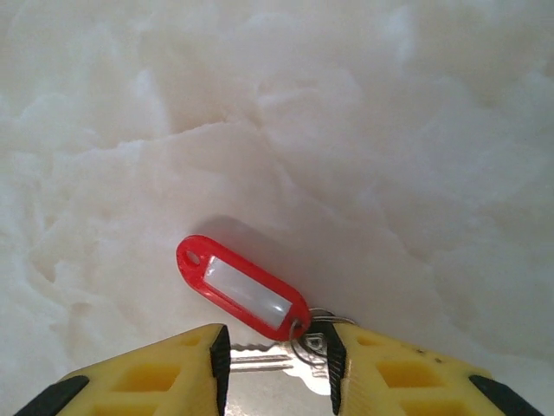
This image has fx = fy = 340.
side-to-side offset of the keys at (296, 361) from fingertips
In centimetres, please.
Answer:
right: 0.6 cm
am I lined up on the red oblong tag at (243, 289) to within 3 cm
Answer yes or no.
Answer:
yes
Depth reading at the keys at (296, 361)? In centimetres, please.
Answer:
about 11.1 cm
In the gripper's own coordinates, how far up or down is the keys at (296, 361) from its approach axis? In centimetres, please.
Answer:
down: 2.0 cm
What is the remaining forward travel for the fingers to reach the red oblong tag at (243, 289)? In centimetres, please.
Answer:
about 2.0 cm
